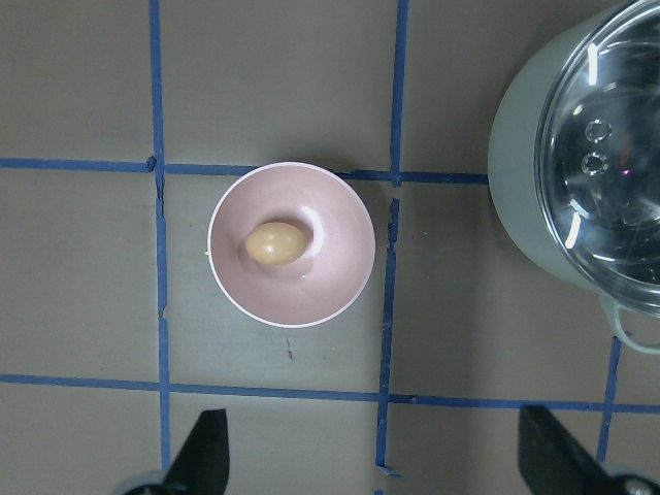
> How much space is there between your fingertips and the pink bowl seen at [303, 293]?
31.3 cm
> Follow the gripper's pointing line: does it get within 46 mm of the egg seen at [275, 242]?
no
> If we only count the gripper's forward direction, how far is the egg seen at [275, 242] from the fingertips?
29.9 cm
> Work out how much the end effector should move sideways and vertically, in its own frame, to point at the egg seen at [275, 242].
6.7 cm to the left; 3.2 cm up
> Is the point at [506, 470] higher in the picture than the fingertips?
no
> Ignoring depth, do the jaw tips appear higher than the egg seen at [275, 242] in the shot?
no
